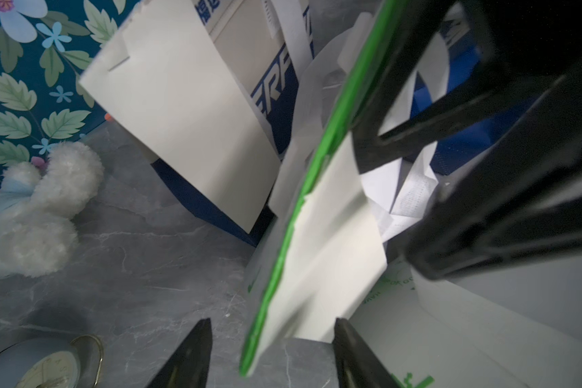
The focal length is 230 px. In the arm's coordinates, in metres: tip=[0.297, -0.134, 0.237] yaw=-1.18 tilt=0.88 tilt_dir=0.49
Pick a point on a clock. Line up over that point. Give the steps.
Clock: at (45, 374)
Going straight down, the gripper lands at: (297, 314)
Offset right in the picture ≈ -0.282 m
Offset up in the picture ≈ -0.056 m
Picture right, in the arm's axes = (cos(yaw), sin(yaw)) = (cos(-1.18), sin(-1.18)) = (0.381, -0.925)
Picture up, in the arm's axes = (-sin(yaw), cos(yaw)) = (0.925, 0.381)
Move = offset right · picture right + offset up · picture up = -0.282 · (0.381, -0.925) + (-0.056) · (0.925, 0.381) = (-0.159, 0.240) m
New position = tip + move = (0.297, -0.134) + (-0.159, 0.240) = (0.138, 0.106) m
Distance to move = √((-0.159)² + 0.240²) = 0.288 m
Already lined up (within 0.02 m)? 0.288 ≥ 0.02, so no
